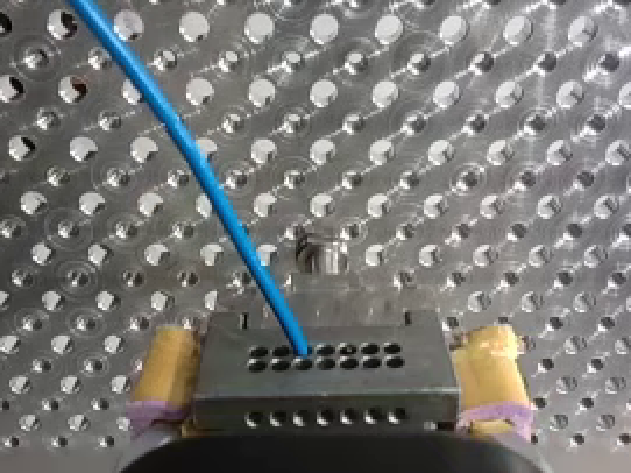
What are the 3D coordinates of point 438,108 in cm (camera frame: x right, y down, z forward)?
(4.0, -4.2, 22.9)

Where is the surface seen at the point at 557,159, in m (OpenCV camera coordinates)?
(0.082, -0.026, 0.238)

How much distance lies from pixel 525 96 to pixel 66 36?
0.477ft

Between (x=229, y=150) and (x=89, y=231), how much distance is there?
0.195ft

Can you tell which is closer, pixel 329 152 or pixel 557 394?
pixel 329 152

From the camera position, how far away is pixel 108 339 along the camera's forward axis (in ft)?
0.886

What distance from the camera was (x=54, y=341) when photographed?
271 mm

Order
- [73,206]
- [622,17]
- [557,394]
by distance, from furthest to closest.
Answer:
[557,394]
[73,206]
[622,17]

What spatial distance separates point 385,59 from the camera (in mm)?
221

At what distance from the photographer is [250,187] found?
24.2cm

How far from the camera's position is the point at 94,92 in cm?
22.5

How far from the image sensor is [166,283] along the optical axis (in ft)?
0.849

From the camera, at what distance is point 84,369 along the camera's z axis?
276 mm

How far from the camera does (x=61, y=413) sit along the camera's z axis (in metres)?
0.287

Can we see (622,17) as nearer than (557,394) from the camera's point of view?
Yes

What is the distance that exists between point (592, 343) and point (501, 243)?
0.200ft

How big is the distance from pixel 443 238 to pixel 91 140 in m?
0.125

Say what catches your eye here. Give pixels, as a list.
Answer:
- grey connector block (329, 394)
- blue cable (192, 150)
